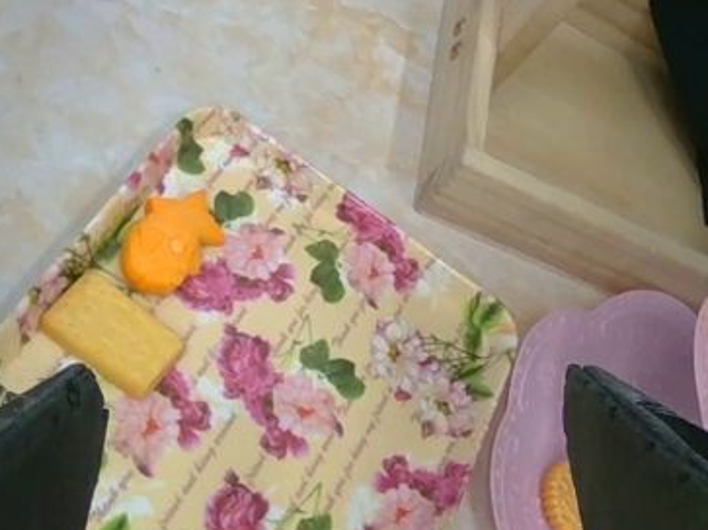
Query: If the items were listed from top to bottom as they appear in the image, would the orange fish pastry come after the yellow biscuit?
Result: no
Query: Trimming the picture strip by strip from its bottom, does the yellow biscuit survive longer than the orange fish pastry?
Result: no
